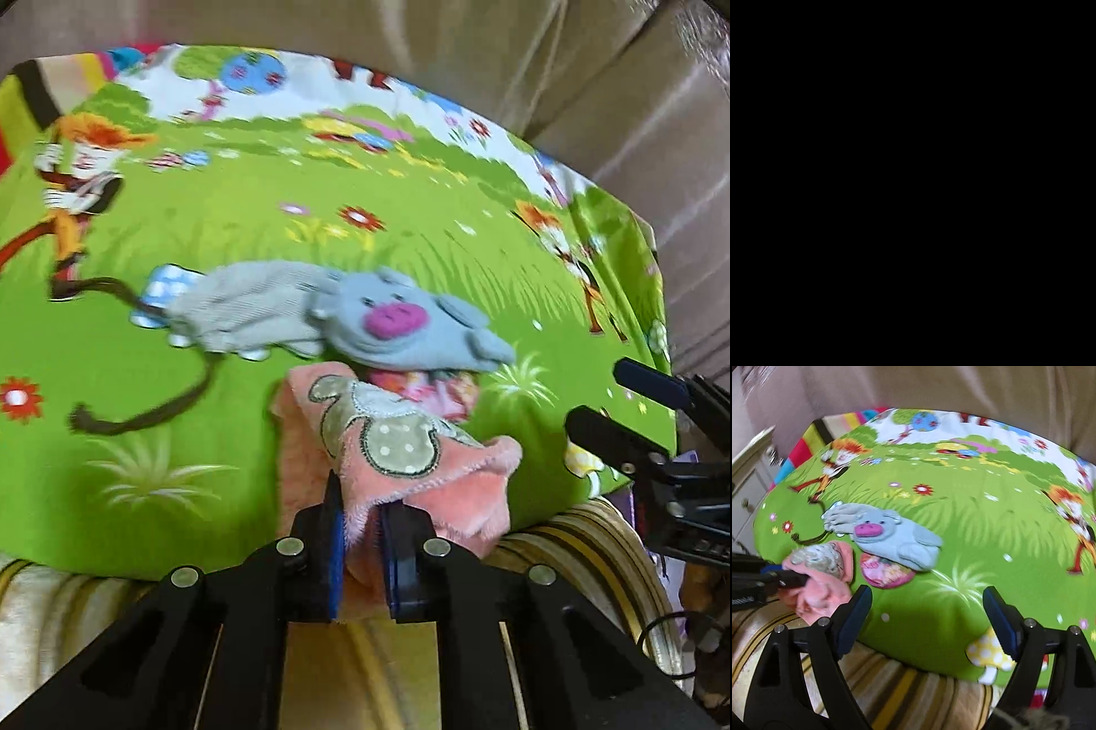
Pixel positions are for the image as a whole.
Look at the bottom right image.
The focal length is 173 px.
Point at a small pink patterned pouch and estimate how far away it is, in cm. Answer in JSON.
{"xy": [886, 574], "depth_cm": 19.1}
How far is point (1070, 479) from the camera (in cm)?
34.3
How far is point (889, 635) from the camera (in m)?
0.169
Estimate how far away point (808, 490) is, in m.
0.329
